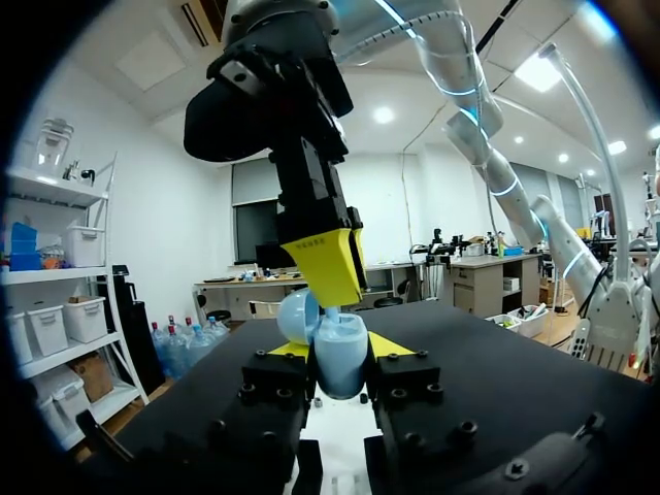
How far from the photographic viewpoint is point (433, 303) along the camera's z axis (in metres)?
0.677

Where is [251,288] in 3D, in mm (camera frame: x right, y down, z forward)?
(-1221, 499, 2778)

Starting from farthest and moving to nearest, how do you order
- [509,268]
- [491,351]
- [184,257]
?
1. [184,257]
2. [509,268]
3. [491,351]

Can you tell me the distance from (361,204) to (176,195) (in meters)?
2.435

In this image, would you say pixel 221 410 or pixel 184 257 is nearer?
pixel 221 410

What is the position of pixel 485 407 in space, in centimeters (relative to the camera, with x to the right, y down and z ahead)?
(17.6, 18.9, 16.6)

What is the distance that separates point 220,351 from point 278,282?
5.918ft

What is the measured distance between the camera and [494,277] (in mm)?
1564

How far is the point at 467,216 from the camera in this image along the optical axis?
111.69 inches

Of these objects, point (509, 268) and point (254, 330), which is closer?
point (254, 330)

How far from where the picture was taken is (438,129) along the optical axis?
2327 millimetres

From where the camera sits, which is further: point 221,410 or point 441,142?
point 441,142

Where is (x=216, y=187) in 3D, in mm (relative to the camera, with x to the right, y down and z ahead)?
(-1939, -1010, 2892)

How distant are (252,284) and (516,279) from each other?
2.734 m

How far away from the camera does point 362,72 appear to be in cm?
139.3

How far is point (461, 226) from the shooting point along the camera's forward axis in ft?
9.285

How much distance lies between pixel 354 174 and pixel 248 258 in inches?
78.07

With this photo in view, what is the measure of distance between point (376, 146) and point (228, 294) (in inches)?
118.66

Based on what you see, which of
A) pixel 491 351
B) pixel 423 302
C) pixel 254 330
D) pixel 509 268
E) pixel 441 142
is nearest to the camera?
pixel 491 351

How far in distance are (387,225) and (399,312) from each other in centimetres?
243.3

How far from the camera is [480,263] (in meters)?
1.647

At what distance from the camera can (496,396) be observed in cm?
17.7

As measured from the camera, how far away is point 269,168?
9.862 ft
